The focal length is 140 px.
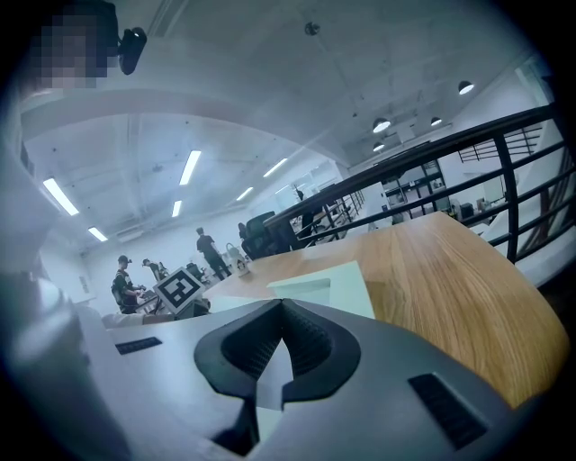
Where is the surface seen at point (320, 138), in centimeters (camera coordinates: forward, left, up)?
(289.0, -84.8, 226.3)

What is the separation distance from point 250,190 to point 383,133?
6.14 meters

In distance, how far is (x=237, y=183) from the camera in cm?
500.8

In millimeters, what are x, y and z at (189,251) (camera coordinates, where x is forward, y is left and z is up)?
(4474, 3630, -775)

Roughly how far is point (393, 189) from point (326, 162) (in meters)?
3.86

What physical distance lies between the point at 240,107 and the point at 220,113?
0.24m

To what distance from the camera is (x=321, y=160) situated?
464.5 centimetres

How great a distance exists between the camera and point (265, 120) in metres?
1.46

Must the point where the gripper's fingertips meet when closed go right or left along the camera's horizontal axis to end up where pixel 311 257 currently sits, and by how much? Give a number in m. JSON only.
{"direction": "right", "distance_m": 0.123}

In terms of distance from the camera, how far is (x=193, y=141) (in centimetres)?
247.0

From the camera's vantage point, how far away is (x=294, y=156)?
493.0 centimetres

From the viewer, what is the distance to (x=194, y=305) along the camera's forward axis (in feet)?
0.52

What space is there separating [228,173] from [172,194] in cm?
199.1

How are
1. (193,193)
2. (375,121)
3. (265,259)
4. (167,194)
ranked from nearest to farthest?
(265,259) → (375,121) → (167,194) → (193,193)

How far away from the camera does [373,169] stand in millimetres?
544

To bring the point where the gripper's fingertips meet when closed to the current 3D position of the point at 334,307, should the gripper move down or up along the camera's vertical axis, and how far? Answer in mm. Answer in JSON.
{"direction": "down", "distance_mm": 59}

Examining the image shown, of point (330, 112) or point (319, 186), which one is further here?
point (319, 186)

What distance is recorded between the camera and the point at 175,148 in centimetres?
231.3

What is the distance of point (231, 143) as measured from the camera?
10.454 feet

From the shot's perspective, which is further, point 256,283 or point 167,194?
point 167,194

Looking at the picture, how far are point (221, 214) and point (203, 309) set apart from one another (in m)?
5.89

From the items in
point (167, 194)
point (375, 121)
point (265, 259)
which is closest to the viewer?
point (265, 259)

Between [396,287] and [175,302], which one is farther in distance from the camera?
[396,287]

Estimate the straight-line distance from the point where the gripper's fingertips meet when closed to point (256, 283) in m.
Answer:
0.52

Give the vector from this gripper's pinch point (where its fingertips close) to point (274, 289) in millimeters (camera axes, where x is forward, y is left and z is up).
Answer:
(248, 26, -107)

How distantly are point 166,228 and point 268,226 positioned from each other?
5258mm

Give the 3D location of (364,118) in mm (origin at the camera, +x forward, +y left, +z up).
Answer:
(3208, -2453, 3546)
